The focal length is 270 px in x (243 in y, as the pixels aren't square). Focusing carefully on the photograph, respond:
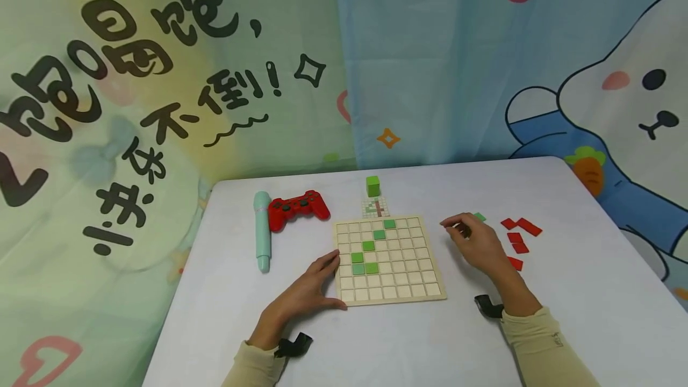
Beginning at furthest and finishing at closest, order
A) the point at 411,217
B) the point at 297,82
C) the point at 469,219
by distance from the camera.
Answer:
the point at 411,217 → the point at 297,82 → the point at 469,219

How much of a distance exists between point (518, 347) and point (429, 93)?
0.555m

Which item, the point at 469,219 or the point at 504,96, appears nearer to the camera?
the point at 469,219

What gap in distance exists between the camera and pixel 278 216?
0.649 meters

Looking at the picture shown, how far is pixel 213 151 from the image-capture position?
0.711 m

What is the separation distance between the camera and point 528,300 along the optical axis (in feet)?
1.358

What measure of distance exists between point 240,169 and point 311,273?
17.73 inches

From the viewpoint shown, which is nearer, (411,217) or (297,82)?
(297,82)

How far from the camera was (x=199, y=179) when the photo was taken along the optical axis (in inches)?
28.23

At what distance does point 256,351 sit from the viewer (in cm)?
43.7

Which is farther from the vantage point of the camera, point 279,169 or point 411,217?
point 279,169

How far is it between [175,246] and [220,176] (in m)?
0.255

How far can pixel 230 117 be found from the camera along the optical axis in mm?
666

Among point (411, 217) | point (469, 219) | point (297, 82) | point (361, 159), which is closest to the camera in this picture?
point (469, 219)

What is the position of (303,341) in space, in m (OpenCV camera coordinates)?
(-0.057, 0.305, 0.494)

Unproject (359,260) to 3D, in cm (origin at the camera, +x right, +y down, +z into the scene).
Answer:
(5.4, 16.5, 59.4)

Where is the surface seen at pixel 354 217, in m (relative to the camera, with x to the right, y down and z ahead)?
(0.049, 0.066, 0.662)

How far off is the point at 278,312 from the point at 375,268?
22.4cm

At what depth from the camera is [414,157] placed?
76.9 cm

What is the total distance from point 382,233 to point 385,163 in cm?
26.0

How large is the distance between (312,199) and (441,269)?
34.0 cm

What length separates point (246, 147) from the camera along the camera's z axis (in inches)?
29.21

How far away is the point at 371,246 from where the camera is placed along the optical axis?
61.6 cm
